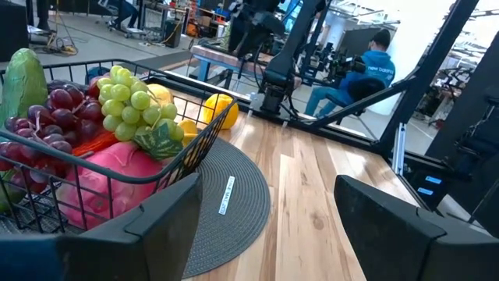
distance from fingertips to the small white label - 28.8 cm
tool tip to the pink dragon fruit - 19.4 cm
